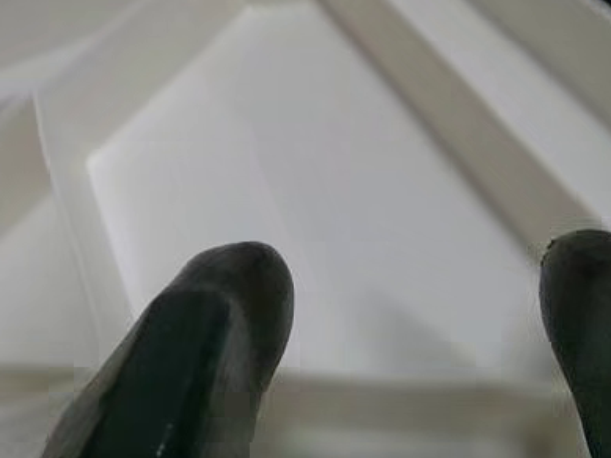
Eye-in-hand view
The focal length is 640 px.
far object the surface at [153, 80] vs the surface at [415, 447] = the surface at [153, 80]
the surface at [520, 137] range from camera = 6.2 inches
more distant of the surface at [148, 107] / the surface at [76, 446] = the surface at [148, 107]
the surface at [395, 119] observed depth = 7.8 inches
depth at the surface at [245, 441] = 3.3 inches
